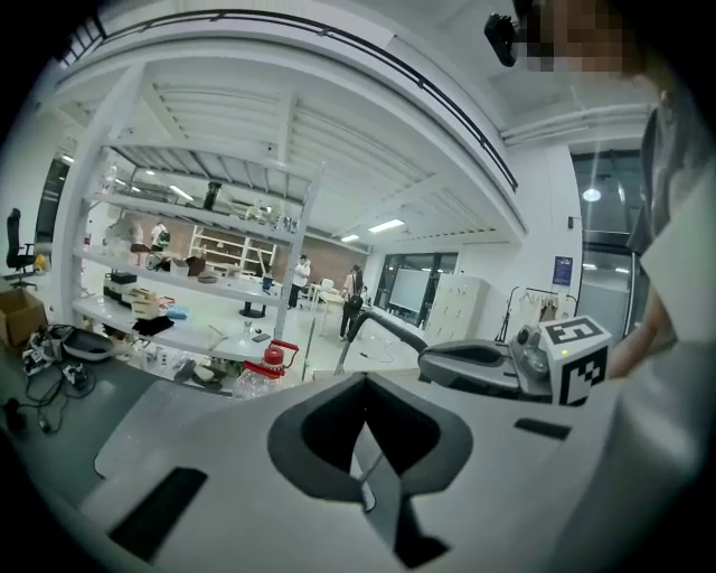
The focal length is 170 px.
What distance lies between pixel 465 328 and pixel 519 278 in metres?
1.295

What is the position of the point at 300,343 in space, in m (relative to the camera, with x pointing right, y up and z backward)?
(-1.020, -0.901, -2.688)

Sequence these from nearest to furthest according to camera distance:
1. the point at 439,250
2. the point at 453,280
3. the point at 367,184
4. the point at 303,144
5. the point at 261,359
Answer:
the point at 261,359
the point at 303,144
the point at 367,184
the point at 453,280
the point at 439,250

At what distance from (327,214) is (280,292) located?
375.8 cm

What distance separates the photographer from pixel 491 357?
6.52 inches

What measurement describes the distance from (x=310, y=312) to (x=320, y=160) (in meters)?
3.616

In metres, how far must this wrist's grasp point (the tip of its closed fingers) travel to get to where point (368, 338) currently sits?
3.851

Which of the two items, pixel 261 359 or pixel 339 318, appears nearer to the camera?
pixel 261 359

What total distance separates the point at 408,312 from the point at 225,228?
4707 mm

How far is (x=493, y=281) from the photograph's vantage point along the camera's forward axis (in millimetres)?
2695

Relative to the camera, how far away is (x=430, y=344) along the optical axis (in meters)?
3.224

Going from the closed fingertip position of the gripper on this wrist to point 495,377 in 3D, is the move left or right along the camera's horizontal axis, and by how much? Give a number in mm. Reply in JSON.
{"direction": "right", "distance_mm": 117}

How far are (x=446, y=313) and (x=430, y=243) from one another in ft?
6.856

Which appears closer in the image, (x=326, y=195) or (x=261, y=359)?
(x=261, y=359)

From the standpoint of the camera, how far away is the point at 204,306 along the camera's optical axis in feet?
8.684

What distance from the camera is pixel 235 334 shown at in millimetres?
1158

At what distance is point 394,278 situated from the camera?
5.338 m

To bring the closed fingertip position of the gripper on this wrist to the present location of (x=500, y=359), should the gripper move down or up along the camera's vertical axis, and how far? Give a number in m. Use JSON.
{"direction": "down", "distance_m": 0.025}

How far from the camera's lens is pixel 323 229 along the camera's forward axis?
5.100 m

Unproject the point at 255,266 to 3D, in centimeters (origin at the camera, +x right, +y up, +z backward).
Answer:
(-334.6, 71.9, -485.4)

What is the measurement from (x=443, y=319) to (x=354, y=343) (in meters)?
1.822

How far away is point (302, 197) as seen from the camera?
145.4 centimetres

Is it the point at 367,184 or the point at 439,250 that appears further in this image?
the point at 439,250

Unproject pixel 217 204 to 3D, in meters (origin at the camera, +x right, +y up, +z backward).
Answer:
(-4.228, 2.519, -3.801)

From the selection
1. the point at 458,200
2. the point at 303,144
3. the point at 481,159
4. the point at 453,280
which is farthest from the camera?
the point at 453,280

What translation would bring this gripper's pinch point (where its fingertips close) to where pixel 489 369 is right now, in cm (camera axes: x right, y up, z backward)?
(12.0, -2.7, -2.6)

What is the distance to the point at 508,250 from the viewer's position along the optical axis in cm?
249.2
